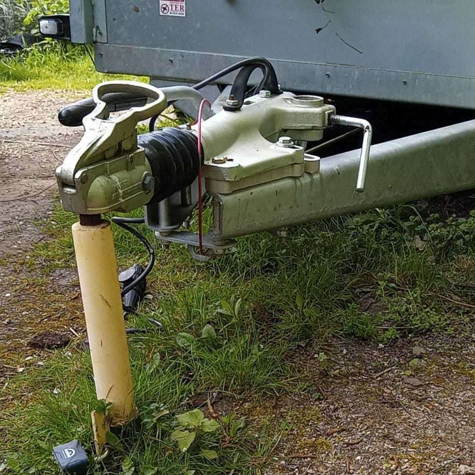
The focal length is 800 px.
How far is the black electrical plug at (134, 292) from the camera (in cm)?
250.2
